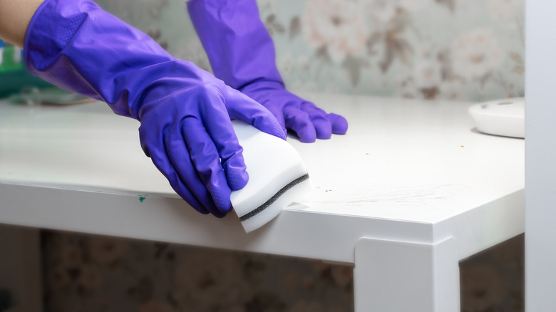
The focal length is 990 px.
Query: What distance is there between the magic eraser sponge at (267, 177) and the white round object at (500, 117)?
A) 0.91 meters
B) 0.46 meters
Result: B
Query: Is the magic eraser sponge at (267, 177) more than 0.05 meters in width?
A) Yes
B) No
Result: A
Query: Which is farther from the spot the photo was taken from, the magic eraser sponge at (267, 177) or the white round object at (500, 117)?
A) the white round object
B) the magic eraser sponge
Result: A
